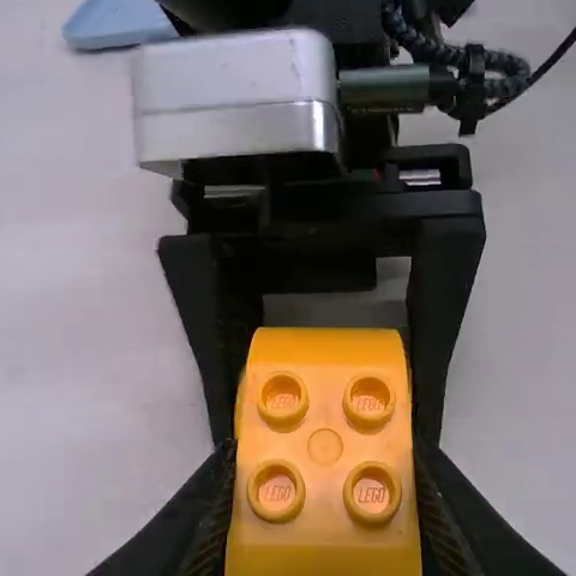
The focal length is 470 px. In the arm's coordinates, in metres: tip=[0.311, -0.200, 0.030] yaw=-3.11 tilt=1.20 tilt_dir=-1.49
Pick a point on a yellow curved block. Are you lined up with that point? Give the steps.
Yellow curved block: at (325, 444)
Where the gripper would land if lowered straight down: (325, 462)
Gap right in the image ≈ 0.002 m
Gap up in the image ≈ -0.002 m
Image right, in the arm's axes = (cos(yaw), sin(yaw)) = (cos(-3.11), sin(-3.11)) = (-1.000, -0.032)
Image up, in the arm's axes = (-sin(yaw), cos(yaw)) = (0.032, -1.000)
Move = gap right × image right + gap up × image up = 0.002 × (-1.000, -0.032) + (-0.002) × (0.032, -1.000) = (-0.002, 0.002) m
Target = tip + move = (0.311, -0.200) + (-0.002, 0.002) = (0.309, -0.198) m
Distance to move = √((-0.002)² + 0.002²) = 0.003 m
Lined up (within 0.02 m)? 0.003 < 0.02, so yes
